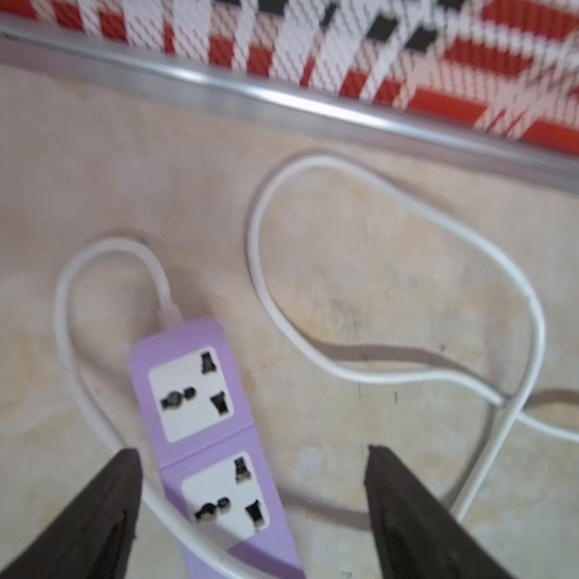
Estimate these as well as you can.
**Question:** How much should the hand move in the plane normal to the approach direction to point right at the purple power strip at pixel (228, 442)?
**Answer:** 1.2 centimeters left and 5.7 centimeters down

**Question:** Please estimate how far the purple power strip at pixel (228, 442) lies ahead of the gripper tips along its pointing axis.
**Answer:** 5.2 centimeters

